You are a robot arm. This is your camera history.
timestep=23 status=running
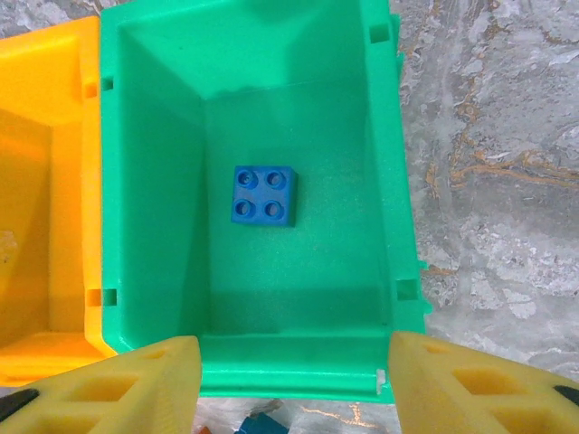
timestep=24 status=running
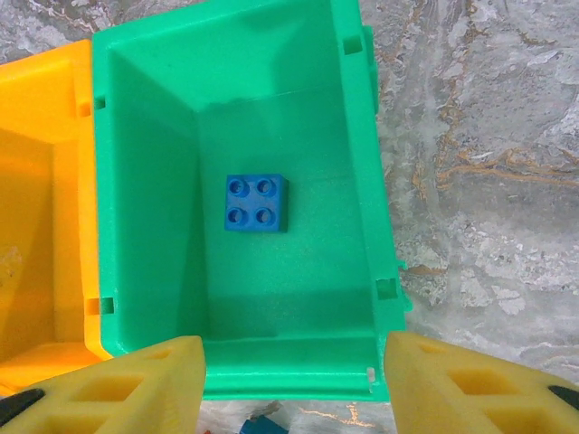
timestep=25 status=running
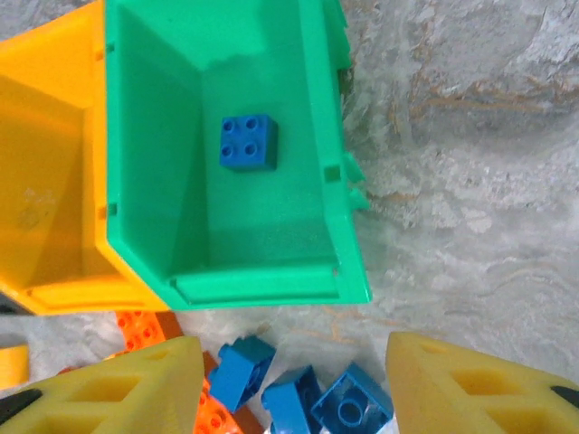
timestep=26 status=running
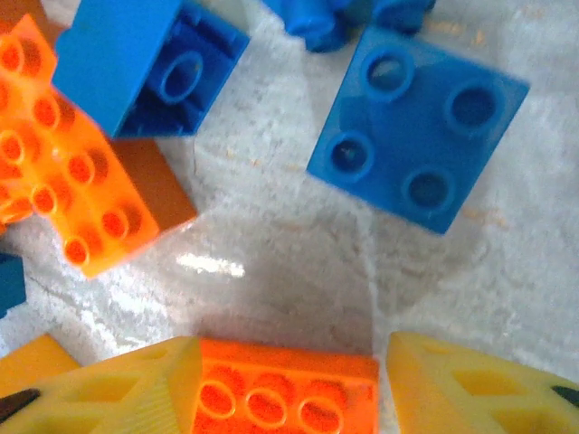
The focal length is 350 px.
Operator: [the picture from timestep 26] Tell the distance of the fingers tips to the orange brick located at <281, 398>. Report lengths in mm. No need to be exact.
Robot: 16 millimeters
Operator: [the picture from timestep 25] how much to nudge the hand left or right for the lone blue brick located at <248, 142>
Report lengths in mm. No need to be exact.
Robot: Left 26 millimeters
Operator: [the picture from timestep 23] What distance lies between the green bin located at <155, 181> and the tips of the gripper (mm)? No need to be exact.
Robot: 109 millimeters
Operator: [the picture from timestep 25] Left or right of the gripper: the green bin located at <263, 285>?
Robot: Left
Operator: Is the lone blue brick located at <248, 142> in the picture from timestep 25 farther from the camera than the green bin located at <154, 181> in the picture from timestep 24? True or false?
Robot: True
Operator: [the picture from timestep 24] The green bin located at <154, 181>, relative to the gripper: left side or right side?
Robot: Left
